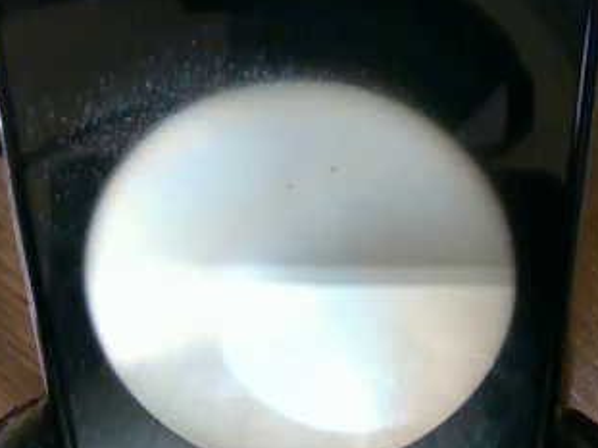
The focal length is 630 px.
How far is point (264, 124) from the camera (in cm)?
7.4
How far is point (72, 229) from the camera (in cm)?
7.9
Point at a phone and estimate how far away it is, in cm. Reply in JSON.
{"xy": [214, 12], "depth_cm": 7.1}
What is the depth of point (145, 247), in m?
0.078
